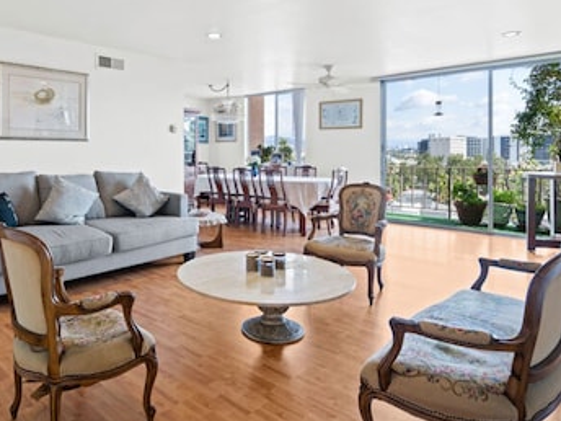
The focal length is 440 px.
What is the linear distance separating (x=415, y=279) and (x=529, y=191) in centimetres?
220

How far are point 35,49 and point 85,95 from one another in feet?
2.36

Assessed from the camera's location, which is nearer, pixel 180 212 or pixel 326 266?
pixel 326 266

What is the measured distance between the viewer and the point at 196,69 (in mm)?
6374

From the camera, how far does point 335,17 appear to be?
13.4 feet

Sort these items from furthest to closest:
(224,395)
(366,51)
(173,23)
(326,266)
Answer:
(366,51) → (173,23) → (326,266) → (224,395)

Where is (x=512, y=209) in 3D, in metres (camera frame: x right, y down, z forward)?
(3.38, -0.09, 7.47)

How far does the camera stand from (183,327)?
3085 millimetres

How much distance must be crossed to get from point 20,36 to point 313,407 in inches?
164

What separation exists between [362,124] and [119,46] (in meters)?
4.60

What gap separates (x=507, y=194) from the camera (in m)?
7.32

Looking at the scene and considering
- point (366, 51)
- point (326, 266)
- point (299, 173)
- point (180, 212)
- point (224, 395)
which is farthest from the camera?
point (299, 173)

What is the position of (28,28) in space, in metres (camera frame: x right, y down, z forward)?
(-2.51, -1.81, 3.79)

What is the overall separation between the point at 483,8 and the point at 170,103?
141 inches

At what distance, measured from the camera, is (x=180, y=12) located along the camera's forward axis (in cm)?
363

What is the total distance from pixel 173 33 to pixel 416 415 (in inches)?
154

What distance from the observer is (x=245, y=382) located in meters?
2.43

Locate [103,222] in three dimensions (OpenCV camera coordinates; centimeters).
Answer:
(-174, 12, 405)

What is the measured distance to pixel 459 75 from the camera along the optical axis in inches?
278

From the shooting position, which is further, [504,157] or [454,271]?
[504,157]

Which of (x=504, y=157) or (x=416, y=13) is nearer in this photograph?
(x=416, y=13)

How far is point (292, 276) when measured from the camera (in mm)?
2844

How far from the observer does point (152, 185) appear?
16.1ft
